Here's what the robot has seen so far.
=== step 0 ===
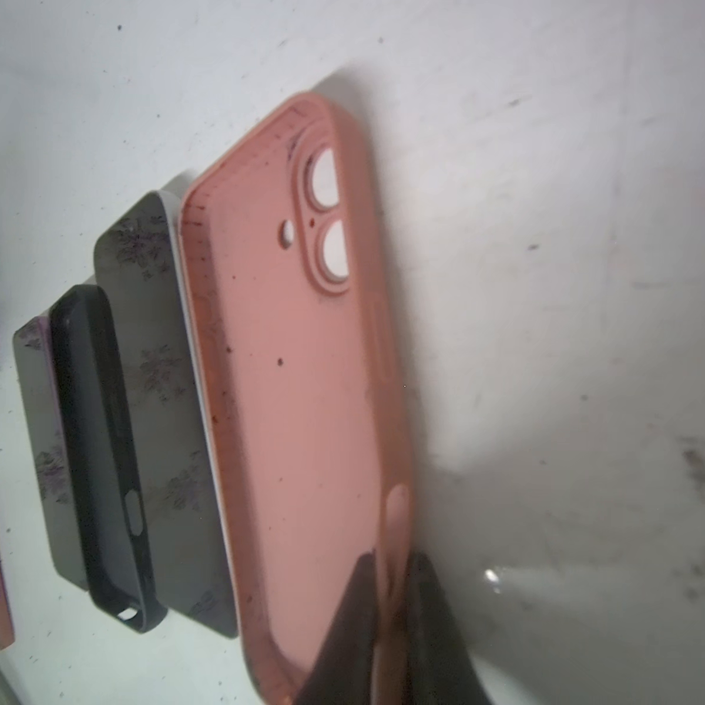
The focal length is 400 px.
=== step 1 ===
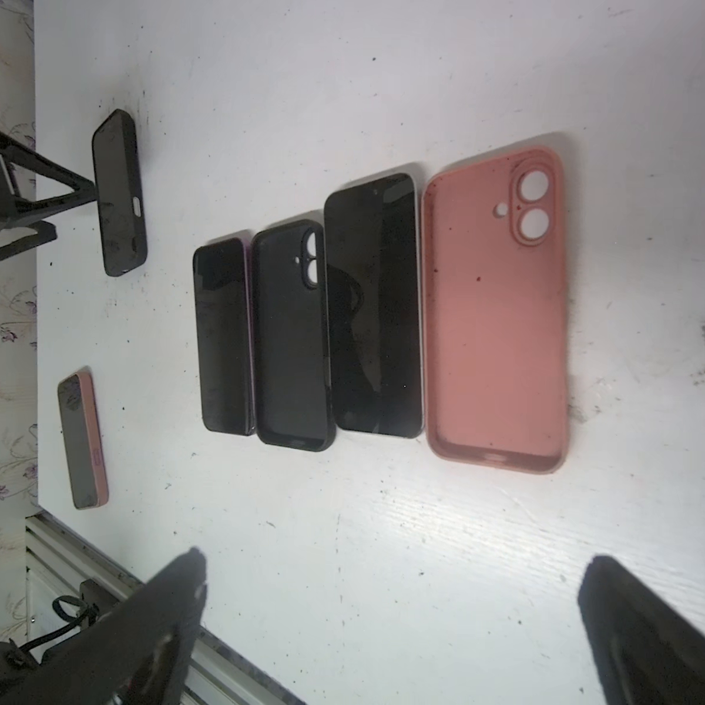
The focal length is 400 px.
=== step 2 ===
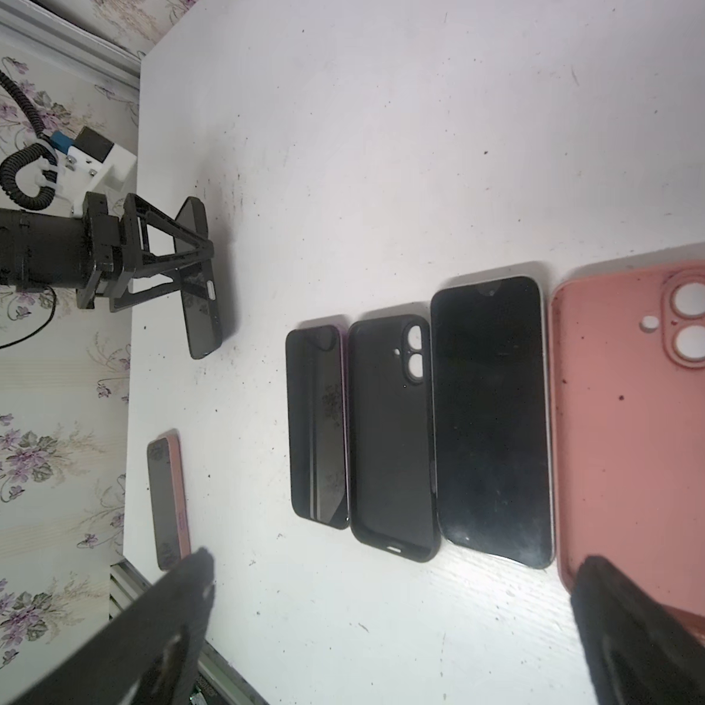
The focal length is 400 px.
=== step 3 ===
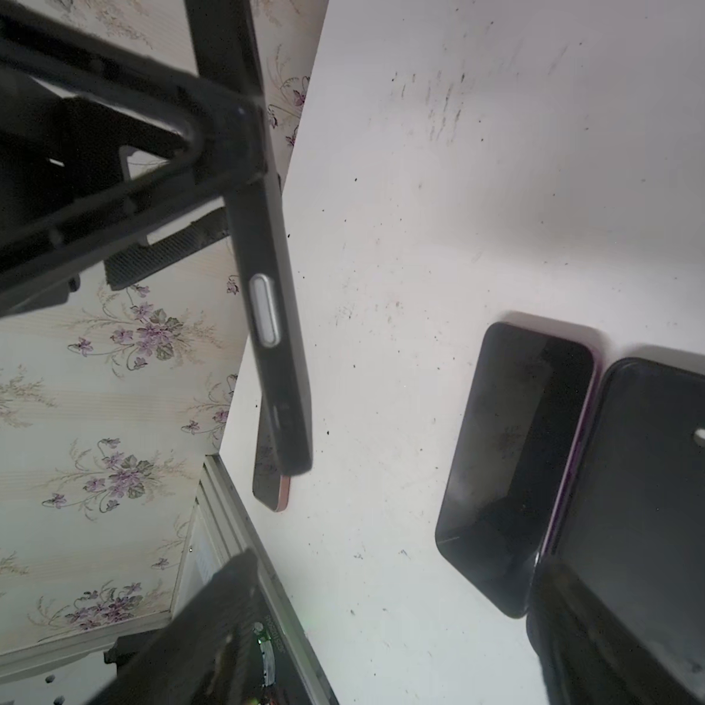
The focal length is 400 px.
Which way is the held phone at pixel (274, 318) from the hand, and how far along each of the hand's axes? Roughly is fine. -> 29 millimetres left, 46 millimetres up and 37 millimetres forward
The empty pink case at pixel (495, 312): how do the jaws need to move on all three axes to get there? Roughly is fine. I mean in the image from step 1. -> 59 millimetres right, 9 millimetres up and 135 millimetres forward
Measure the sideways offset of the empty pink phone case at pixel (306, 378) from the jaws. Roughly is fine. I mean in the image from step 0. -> 22 millimetres left
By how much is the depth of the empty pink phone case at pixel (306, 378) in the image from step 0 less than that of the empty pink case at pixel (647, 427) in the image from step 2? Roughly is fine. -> 74 millimetres
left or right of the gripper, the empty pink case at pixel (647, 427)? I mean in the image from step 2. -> right
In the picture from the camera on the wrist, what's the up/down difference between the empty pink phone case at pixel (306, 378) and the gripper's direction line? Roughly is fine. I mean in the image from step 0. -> 31 millimetres up
